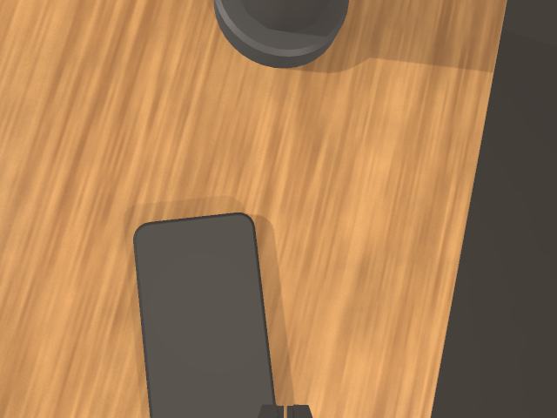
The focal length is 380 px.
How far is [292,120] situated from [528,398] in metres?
1.280

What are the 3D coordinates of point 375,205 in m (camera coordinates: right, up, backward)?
(0.067, 0.002, -0.262)

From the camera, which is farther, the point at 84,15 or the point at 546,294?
the point at 546,294

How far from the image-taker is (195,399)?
22.6 cm

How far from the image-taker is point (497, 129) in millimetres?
1171

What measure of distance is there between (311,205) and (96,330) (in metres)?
0.155

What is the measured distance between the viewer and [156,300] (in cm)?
22.8

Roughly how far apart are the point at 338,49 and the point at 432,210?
0.433 ft

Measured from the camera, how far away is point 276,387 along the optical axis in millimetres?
242

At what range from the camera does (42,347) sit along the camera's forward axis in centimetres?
22.4

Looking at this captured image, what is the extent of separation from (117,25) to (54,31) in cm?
3.8

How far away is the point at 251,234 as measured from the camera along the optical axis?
239mm

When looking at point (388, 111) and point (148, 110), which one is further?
point (388, 111)

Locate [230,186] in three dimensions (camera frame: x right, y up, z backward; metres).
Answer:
(-0.032, 0.015, -0.248)

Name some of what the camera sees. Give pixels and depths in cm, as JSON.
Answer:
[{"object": "phone", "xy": [203, 317], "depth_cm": 23.1}]

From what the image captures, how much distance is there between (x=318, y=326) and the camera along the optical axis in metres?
0.249

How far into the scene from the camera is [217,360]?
230mm

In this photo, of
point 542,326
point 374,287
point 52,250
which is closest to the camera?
point 52,250
